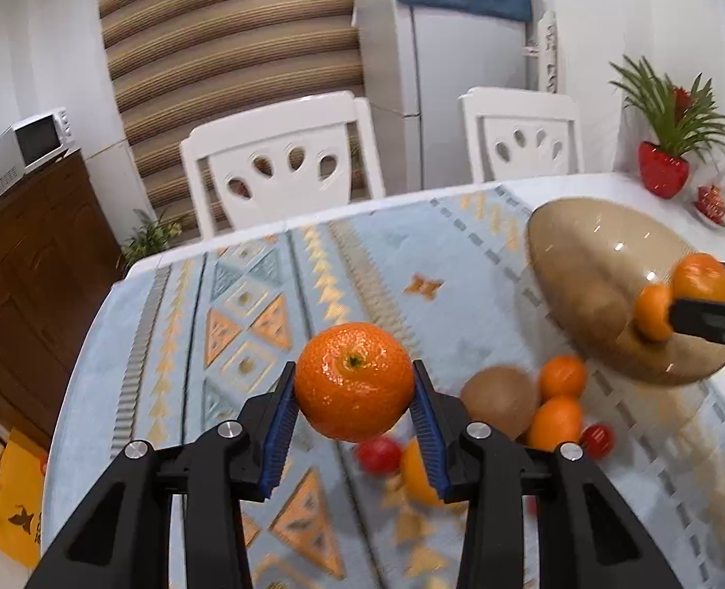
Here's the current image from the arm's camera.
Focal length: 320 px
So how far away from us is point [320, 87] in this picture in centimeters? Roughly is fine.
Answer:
137 centimeters from the camera.
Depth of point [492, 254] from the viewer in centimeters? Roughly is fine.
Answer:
It's roughly 37 centimeters from the lens.
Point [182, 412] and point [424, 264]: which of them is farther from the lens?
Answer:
Point [424, 264] sits farther back.
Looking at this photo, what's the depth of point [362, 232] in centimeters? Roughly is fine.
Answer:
It's 43 centimeters away.
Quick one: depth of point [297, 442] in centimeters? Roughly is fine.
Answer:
Maybe 22 centimeters.
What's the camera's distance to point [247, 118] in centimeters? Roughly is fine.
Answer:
Looks like 50 centimeters.
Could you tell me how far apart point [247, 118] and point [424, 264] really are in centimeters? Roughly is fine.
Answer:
About 42 centimeters, straight-line.
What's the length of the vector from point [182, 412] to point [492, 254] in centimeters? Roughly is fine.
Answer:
38 centimeters or so.
